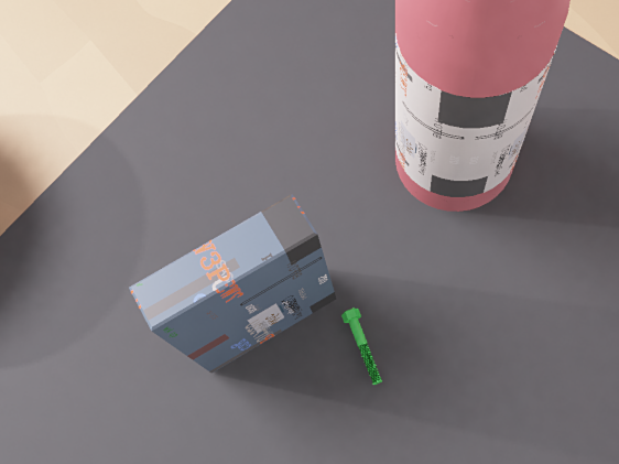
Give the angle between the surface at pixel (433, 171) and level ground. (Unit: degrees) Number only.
90
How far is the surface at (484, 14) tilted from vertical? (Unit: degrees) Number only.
22
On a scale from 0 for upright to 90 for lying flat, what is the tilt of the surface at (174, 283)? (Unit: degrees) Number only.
90
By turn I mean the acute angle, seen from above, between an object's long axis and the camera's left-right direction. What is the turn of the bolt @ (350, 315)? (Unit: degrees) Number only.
70
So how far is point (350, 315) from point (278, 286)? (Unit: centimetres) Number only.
5
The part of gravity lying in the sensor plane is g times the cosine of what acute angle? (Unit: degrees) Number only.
69
